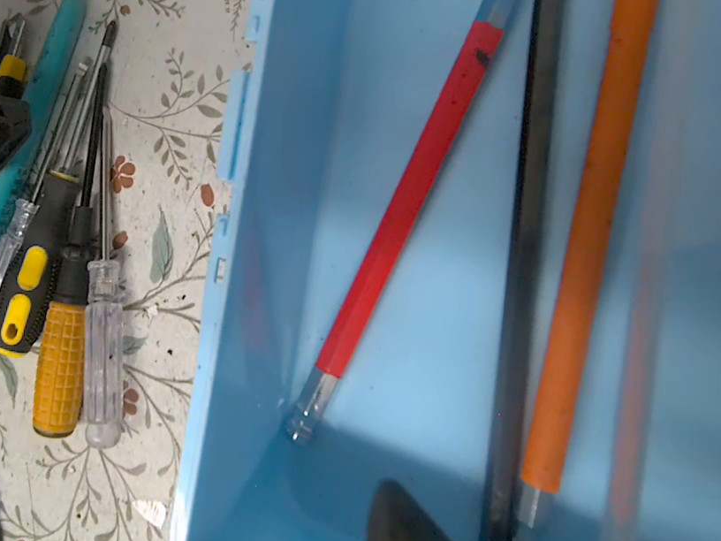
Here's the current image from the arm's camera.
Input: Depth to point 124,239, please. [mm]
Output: 260 millimetres
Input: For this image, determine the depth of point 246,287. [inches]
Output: 7.1 inches
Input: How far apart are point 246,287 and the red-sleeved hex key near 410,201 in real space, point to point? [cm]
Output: 7.0 centimetres
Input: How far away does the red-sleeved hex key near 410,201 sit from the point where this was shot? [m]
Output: 0.221 metres
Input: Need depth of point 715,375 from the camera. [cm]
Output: 21.1 centimetres
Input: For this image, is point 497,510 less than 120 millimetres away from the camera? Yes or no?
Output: no
